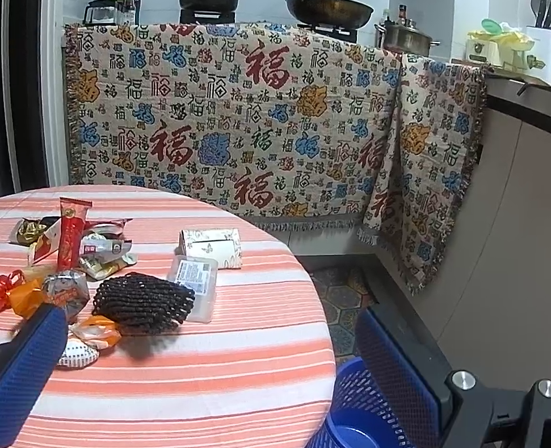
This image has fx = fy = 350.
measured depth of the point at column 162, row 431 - 24.7 centimetres
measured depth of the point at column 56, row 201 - 52.2 centimetres
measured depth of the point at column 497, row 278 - 65.5 centimetres
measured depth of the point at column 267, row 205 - 106.4 centimetres
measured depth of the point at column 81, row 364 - 27.6 centimetres
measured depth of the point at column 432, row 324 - 87.3 centimetres
